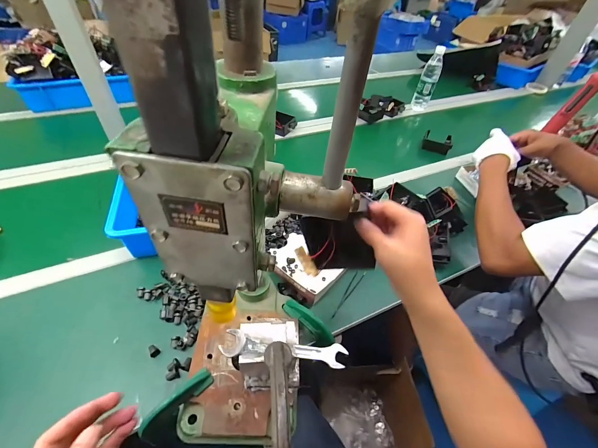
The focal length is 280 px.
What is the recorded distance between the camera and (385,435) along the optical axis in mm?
883

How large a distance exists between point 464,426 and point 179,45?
0.44m

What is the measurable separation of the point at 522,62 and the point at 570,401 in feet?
4.71

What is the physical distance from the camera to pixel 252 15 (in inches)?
8.01

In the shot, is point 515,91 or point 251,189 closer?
point 251,189

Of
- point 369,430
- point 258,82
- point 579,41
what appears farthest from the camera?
point 579,41

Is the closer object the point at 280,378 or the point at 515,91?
the point at 280,378

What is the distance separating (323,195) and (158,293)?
1.418ft

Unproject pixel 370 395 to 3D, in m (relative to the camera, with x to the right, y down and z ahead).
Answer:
(0.246, 0.590, 0.959)

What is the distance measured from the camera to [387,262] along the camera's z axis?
33.0 centimetres

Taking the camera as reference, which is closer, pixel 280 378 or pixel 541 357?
pixel 280 378

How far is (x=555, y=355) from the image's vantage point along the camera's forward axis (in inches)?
24.43

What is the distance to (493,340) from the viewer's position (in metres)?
0.70

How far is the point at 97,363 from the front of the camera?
46.0 centimetres

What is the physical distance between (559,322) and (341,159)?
0.71m

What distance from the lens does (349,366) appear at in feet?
2.78

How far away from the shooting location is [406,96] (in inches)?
61.39

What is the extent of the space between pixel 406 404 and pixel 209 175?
893 millimetres

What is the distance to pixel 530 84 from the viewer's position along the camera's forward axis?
146.4 centimetres

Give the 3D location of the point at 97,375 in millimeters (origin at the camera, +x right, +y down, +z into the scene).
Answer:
(-325, 245, 450)

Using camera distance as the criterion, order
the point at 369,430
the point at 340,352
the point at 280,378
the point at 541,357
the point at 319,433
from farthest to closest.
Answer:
the point at 369,430 → the point at 541,357 → the point at 319,433 → the point at 340,352 → the point at 280,378

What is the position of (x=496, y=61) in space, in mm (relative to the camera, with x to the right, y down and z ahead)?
(971, -800, 1377)

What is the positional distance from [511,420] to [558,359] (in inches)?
18.82
